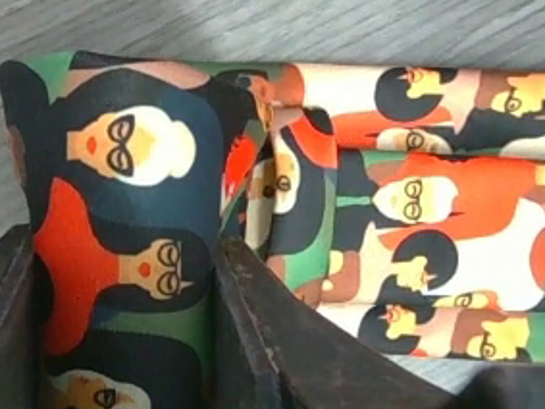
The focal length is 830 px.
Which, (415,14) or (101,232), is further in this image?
(415,14)

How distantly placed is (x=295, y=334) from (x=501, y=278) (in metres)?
0.108

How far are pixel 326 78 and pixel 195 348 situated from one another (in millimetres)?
82

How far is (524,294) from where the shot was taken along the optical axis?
0.196 metres

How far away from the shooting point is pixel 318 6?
18.8cm

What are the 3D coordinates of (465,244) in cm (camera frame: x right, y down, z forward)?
(4.1, 0.8, 19.2)

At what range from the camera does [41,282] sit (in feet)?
0.397

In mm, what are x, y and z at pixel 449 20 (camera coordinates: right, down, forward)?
(39, -42, 195)

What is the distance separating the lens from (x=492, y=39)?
0.198 meters

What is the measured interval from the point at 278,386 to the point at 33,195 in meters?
0.054

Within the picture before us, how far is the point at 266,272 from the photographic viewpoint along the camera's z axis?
122 mm

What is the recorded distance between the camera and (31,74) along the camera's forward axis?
0.397ft

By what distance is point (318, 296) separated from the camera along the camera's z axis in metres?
0.186

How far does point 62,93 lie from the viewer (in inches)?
4.61

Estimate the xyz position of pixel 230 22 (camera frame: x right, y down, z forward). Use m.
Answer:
(-0.010, -0.041, 0.184)

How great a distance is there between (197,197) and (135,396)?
0.098 feet

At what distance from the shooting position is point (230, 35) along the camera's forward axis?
18.4 centimetres

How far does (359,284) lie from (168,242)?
78 millimetres

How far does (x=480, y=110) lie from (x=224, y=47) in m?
0.058

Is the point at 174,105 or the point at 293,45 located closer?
the point at 174,105

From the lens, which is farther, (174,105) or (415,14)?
(415,14)
